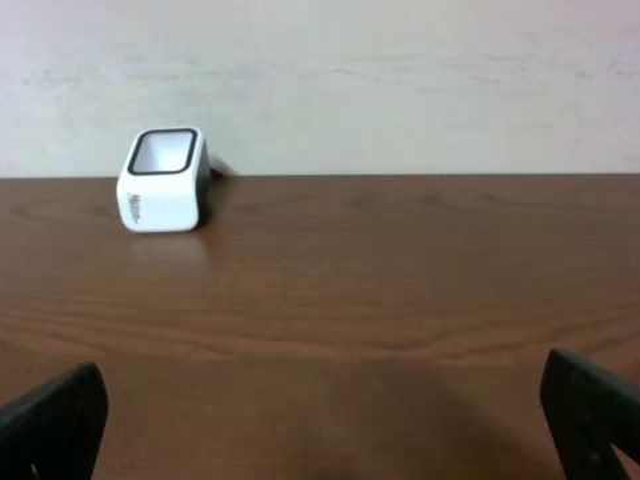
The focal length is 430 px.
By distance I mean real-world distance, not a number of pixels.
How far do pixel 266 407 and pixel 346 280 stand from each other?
147mm

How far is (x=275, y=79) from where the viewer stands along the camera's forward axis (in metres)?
0.544

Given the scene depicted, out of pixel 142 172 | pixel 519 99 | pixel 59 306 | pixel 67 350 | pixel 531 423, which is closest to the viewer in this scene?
pixel 531 423

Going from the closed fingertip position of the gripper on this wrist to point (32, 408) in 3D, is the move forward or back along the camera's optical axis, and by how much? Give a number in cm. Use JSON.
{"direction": "back", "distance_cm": 2.2}

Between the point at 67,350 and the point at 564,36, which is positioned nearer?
the point at 67,350

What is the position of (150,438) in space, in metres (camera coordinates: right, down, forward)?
(-0.107, 0.125, 0.270)

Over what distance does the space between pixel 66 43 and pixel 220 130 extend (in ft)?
0.713

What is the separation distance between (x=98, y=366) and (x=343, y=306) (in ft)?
0.646

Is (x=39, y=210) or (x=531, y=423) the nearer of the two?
(x=531, y=423)

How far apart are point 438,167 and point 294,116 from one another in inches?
8.08

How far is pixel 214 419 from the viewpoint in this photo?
28.0 centimetres

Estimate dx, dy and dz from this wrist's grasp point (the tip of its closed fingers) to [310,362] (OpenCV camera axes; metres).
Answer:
(-0.006, 0.055, 0.224)

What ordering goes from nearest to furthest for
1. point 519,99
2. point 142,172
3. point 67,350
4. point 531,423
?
point 531,423, point 67,350, point 142,172, point 519,99

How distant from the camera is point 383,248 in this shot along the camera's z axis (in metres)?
0.442

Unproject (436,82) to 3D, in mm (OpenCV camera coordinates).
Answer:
(143, -194, 531)

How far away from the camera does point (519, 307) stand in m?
0.358

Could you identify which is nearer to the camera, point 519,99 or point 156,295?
point 156,295

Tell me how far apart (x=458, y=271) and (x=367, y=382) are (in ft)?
0.512

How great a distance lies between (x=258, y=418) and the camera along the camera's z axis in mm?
280

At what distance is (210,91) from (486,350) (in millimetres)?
448

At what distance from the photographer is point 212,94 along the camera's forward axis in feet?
1.833

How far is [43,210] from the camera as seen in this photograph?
21.64 inches

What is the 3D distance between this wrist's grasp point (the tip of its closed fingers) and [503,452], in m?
0.211

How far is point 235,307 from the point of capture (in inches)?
14.73

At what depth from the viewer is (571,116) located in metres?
0.540

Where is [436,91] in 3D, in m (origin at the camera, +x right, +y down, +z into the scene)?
(0.145, -0.185, 0.536)

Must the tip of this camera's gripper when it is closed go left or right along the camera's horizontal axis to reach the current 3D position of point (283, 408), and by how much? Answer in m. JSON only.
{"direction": "left", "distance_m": 0.023}
